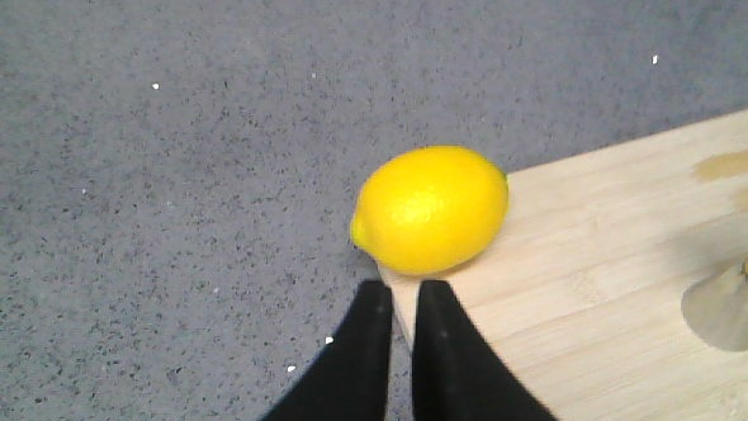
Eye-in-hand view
Query: Suppose an object were set at the exact midpoint of the lemon and the jigger. Would it show up left of the lemon in the image?
Result: No.
Query: If a line-scan sensor read this frame column by column starting from the right edge, which would it capture first, the jigger or the lemon?
Result: The jigger.
